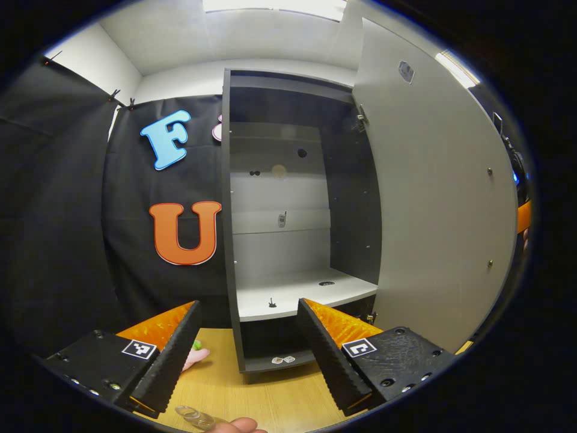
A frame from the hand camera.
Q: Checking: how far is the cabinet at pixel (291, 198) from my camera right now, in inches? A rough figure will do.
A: Looks like 24 inches.
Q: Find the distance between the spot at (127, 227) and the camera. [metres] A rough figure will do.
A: It's roughly 0.58 metres from the lens.
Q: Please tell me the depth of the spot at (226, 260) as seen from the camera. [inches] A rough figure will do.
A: It's roughly 11 inches from the lens.
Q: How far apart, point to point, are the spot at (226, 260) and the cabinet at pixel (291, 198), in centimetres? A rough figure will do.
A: Roughly 38 centimetres.
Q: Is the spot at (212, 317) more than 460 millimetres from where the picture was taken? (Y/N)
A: Y
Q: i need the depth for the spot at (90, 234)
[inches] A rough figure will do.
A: Depth: 17 inches.
